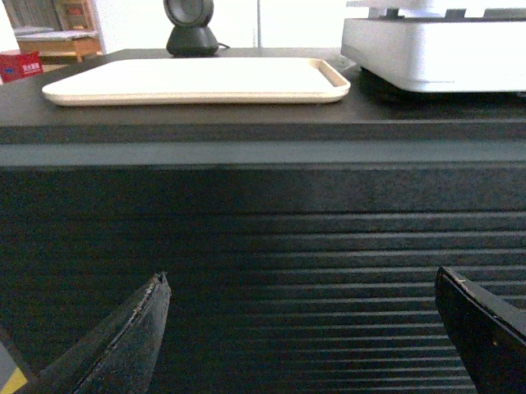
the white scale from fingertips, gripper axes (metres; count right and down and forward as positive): 0.120, -0.045, 0.222
